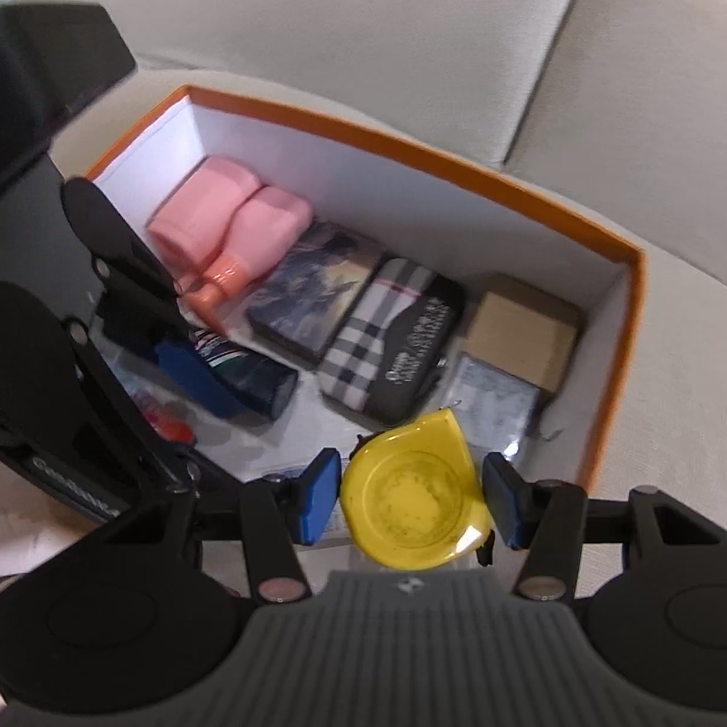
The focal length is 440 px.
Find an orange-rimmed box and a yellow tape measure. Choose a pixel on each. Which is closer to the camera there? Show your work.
Orange-rimmed box: at (617, 372), depth ≈ 19.5 cm
Yellow tape measure: at (412, 493), depth ≈ 12.6 cm
Depths: 12.6 < 19.5
Closer: yellow tape measure
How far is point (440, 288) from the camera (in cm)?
30.0
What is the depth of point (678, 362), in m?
0.359
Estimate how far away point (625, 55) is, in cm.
30.8
